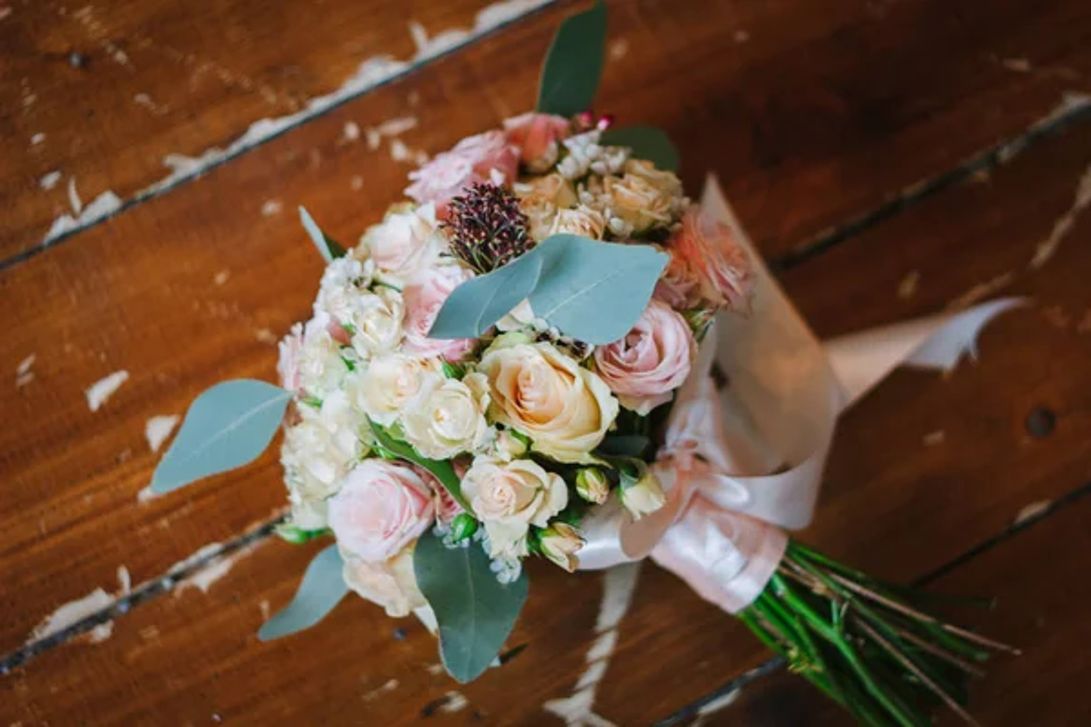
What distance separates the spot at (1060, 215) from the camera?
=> approx. 73.4 centimetres
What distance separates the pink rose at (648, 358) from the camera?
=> approx. 53.6 centimetres
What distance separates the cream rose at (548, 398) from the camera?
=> approx. 52.0 centimetres
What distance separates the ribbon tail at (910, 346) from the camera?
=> approx. 68.9 centimetres
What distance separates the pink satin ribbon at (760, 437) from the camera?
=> approx. 68.2 centimetres
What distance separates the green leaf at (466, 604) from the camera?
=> approx. 56.5 centimetres
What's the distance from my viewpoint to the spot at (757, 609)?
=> approx. 67.0 centimetres
